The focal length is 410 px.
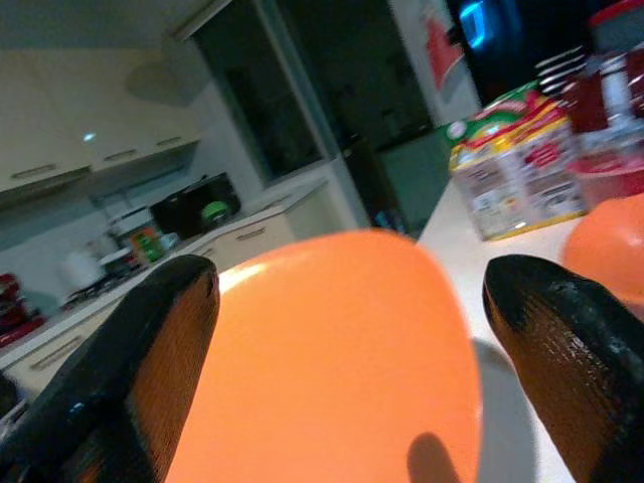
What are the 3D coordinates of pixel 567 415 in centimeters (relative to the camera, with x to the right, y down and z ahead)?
(4.4, 3.2, 7.2)

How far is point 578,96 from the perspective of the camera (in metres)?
0.469

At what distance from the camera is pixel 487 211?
53.8cm

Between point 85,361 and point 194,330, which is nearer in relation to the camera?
point 85,361

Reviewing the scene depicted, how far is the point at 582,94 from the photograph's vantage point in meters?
0.465

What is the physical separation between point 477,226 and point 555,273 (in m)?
0.507

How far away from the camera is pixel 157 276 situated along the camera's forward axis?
82mm

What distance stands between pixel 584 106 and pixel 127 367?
0.549 metres

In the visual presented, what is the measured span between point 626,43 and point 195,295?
0.605 m

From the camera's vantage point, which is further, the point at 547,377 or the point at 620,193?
the point at 620,193

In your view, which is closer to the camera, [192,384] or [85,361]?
[85,361]

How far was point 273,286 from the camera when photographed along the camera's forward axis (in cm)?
29.2

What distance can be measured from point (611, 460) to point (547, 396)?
1.6 centimetres

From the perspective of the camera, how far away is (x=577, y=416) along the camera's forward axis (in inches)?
2.73

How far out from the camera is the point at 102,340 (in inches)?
2.55

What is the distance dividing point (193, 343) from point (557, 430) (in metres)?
0.073

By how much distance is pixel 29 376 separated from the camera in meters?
1.315

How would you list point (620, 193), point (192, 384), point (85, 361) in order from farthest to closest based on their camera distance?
point (620, 193), point (192, 384), point (85, 361)

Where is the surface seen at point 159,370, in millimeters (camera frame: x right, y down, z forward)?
(-27, 22, 67)

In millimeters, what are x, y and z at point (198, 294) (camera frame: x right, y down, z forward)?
(-27, 12, 88)

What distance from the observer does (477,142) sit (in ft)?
1.801

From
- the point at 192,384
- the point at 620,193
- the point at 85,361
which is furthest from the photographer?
the point at 620,193

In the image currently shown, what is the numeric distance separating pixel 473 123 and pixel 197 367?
60.2 centimetres
